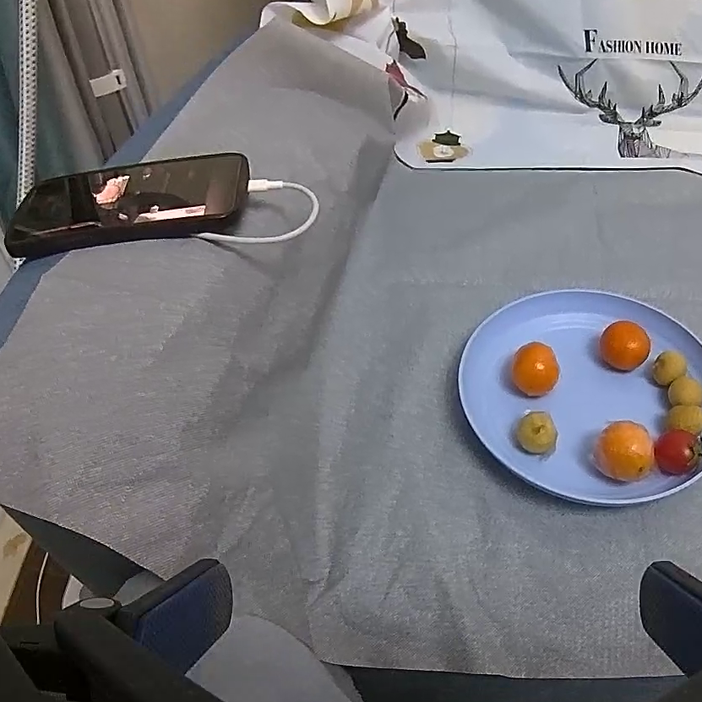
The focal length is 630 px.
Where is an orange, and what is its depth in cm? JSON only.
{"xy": [624, 449], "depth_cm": 38.0}
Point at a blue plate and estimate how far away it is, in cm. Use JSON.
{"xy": [591, 396], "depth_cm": 44.1}
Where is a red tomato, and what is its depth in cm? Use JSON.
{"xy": [676, 449], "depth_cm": 38.8}
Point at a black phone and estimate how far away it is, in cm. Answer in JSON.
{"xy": [173, 198], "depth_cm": 34.3}
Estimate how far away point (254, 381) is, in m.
0.36
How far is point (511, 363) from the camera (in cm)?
45.9
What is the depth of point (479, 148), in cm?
68.0
